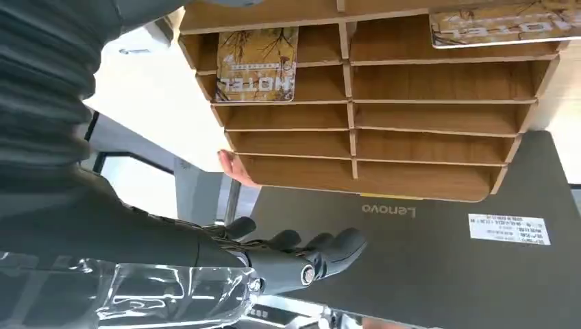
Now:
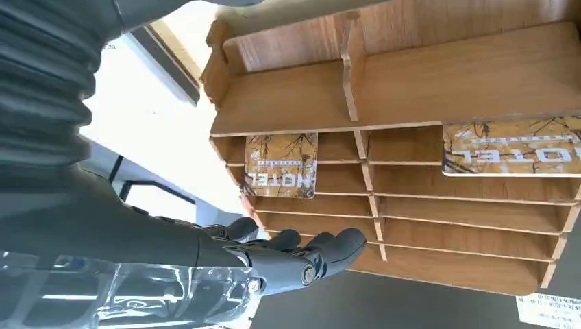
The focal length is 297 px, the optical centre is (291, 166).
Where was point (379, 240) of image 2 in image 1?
[353, 156]
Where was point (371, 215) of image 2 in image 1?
[347, 127]
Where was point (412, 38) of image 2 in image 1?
out of view
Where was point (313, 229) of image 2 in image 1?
[288, 149]
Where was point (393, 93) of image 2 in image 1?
out of view
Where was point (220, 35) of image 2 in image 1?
out of view
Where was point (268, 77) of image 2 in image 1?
out of view
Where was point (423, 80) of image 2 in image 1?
out of view
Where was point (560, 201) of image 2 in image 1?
[522, 99]
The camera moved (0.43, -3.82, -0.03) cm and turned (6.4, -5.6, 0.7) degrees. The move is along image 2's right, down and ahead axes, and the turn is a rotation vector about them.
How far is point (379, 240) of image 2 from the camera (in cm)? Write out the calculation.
In image 1: (353, 156)
Lens distortion: small
Without the rotation = (353, 156) rotated by (-6.4, 5.6, -0.7) degrees = (384, 188)
Disparity in y = 188 − 240 = -52 px
Pixels from centre = 188 − 166 = 22 px
Depth = (focal length × move down − pixels from centre × move ahead) ÷ disparity = (297 × (-3.82) − 22 × (-0.03)) ÷ (-52) = (-1134.54 − (-0.66)) ÷ (-52) = -1133.88 ÷ (-52) = 21.8 cm
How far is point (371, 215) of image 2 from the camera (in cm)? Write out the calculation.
In image 1: (347, 127)
Lens distortion: small
Without the rotation = (347, 127) rotated by (-6.4, 5.6, -0.7) degrees = (377, 159)
Disparity in y = 159 − 215 = -56 px
Pixels from centre = 159 − 166 = -7 px
Depth = (focal length × move down − pixels from centre × move ahead) ÷ disparity = (297 × (-3.82) − (-7) × (-0.03)) ÷ (-56) = (-1134.54 − 0.21) ÷ (-56) = -1134.75 ÷ (-56) = 20.3 cm
